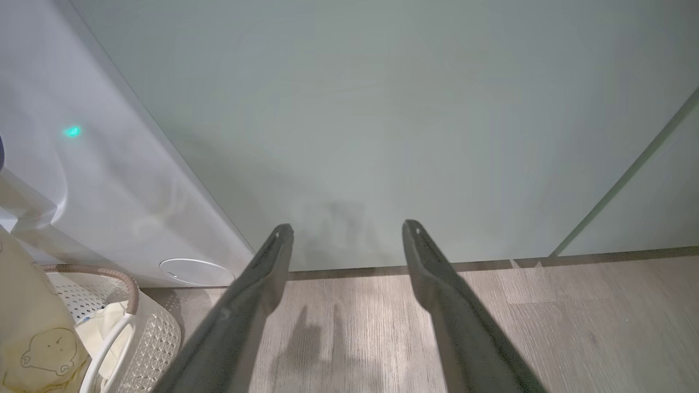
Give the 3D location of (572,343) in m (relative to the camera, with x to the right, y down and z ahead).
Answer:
(0.341, 0.222, 0.390)

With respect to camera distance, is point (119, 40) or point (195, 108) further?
point (195, 108)

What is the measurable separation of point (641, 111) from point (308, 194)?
0.941 feet

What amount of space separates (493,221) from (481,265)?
210 mm

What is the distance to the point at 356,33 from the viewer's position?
0.505 ft

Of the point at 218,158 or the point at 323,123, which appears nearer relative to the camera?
the point at 323,123

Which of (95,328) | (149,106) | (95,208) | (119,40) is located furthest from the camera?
(95,328)

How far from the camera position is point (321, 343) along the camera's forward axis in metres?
0.425

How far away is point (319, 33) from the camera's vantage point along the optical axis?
0.504 feet

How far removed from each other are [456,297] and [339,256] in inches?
12.21

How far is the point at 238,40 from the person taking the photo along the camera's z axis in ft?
0.512

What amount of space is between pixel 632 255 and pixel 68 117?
0.799 meters

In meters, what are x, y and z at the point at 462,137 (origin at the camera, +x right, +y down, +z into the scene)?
(0.092, -0.048, 0.215)

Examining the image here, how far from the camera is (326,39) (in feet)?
0.514

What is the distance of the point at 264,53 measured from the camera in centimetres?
16.2

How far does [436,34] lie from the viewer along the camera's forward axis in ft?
0.509

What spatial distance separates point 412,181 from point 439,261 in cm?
17.9

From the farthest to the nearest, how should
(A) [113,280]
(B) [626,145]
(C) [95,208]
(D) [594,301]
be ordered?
(D) [594,301]
(A) [113,280]
(C) [95,208]
(B) [626,145]

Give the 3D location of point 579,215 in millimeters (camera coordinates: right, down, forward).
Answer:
(274, 21, 308)

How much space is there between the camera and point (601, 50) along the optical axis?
0.160 m

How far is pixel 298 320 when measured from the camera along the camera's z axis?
0.451 meters

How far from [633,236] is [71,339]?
74.7 cm

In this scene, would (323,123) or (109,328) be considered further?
(109,328)
